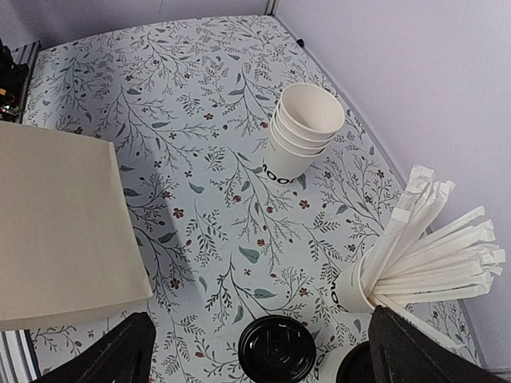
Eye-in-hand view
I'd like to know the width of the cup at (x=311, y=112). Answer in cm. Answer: The cup at (x=311, y=112): about 8.6 centimeters.
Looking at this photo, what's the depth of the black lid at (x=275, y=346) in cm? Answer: 28.7 centimeters or so.
